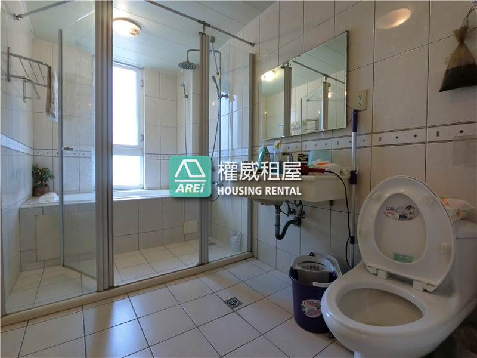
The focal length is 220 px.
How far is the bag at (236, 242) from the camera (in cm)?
235.7
